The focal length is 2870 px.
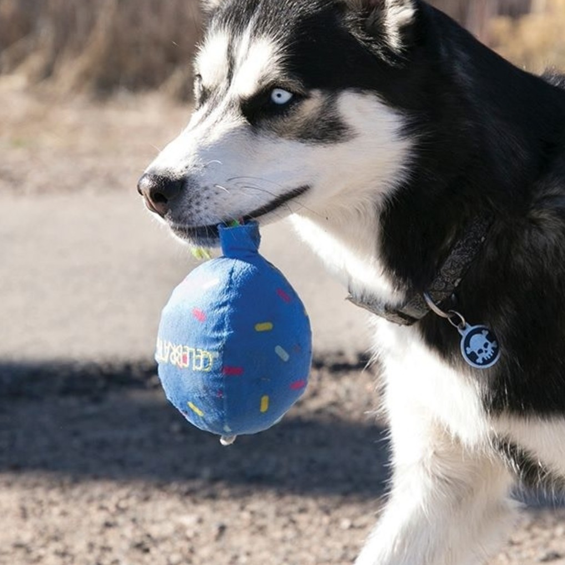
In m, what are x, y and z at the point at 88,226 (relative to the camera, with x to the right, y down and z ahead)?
(-0.89, -0.26, 13.19)

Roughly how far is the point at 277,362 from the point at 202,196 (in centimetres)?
38

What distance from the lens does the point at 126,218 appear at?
13452 mm

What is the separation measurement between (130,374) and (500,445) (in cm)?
447

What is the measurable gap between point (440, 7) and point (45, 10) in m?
2.59

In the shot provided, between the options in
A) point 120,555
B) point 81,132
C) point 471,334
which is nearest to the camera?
point 471,334

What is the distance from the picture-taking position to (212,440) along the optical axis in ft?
29.8

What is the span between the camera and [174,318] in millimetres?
5526

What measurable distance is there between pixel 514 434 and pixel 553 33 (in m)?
10.4

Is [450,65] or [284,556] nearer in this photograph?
[450,65]

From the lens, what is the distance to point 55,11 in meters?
18.7

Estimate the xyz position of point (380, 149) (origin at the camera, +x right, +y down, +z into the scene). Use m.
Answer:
(0.19, -0.25, 5.43)

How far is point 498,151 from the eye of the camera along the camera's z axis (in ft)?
18.0

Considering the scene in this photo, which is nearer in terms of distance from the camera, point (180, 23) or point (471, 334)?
point (471, 334)

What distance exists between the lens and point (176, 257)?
12108mm

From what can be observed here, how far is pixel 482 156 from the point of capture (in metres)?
5.46

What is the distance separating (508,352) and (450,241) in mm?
269

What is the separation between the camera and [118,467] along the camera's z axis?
8.67 m

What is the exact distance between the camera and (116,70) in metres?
18.8

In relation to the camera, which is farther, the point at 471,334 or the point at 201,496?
the point at 201,496

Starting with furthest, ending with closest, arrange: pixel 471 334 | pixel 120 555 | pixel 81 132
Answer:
pixel 81 132 → pixel 120 555 → pixel 471 334

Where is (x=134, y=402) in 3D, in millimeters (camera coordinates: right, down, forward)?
(-494, 398, 9569)

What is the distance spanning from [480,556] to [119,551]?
191cm
